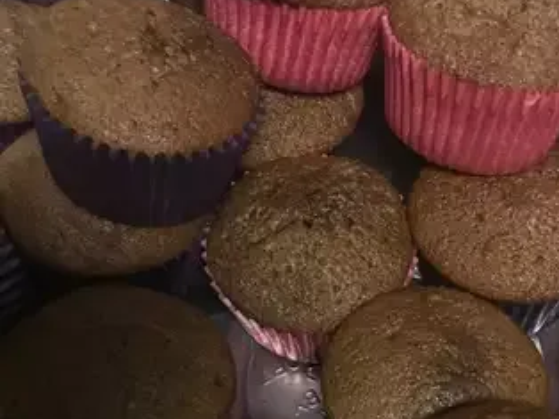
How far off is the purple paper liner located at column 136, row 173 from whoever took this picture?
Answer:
43.7 cm
